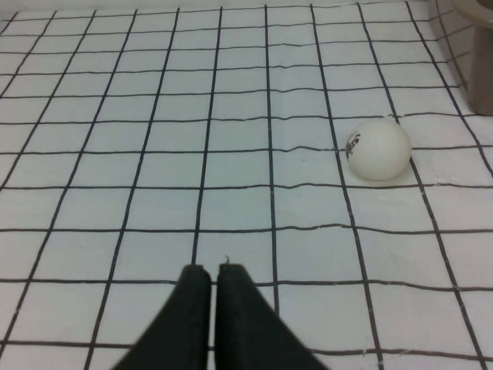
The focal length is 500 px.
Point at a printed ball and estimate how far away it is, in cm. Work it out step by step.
Position in the image: (377, 149)
Opposite edges: (373, 119), (383, 181)
Span in pixels = √((383 - 373)² + (181 - 119)²) = 63 px
True span ≈ 4.0 cm
Depth = focal length · true span / span in pixels = 500 · 4.0 / 63 = 31.7 cm
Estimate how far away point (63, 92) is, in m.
0.433
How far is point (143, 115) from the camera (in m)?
0.404
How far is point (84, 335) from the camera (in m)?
0.265
